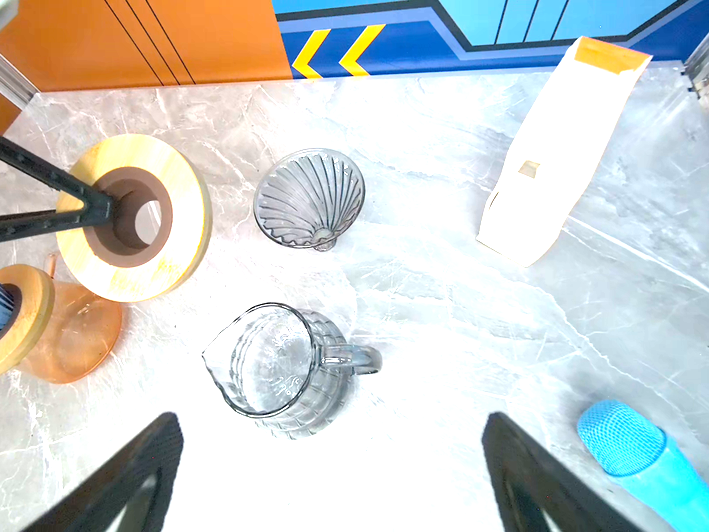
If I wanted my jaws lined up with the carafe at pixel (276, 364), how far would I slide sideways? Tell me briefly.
Approximately 5.9cm to the left.

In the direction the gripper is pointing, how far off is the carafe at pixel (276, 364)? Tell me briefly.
Close to 16.7cm.

